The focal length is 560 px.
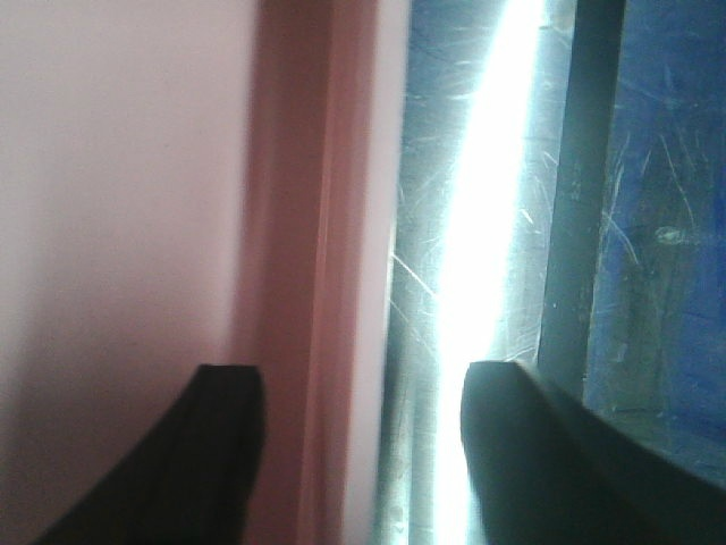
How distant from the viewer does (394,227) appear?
18.0 centimetres

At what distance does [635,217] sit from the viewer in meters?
0.189

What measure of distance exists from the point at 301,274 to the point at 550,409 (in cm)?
10.2

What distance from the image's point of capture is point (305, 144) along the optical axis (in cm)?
17.6

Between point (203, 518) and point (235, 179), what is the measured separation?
0.123 m

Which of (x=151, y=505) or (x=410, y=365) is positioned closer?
(x=151, y=505)

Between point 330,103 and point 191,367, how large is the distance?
94 mm

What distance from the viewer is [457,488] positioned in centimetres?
18.0

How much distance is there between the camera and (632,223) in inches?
7.42

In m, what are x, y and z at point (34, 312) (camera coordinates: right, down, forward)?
(-0.099, 0.018, 0.173)

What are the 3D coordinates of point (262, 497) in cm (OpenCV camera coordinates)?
(-3.0, 7.3, 17.1)

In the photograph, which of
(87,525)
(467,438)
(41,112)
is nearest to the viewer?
(87,525)

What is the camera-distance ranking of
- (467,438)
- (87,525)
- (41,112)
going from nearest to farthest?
(87,525)
(467,438)
(41,112)

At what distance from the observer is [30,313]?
17.3 centimetres

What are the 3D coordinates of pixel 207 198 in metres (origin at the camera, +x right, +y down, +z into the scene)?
(-0.048, -0.018, 0.175)

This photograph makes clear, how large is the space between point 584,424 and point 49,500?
0.165 meters

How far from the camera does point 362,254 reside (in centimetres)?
15.0

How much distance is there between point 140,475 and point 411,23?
155mm

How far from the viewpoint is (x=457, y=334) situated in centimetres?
18.1

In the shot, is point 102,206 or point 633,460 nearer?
point 633,460

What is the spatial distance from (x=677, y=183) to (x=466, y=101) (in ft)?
0.252

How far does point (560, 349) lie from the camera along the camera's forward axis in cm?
18.4

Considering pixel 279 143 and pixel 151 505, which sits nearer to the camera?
pixel 151 505
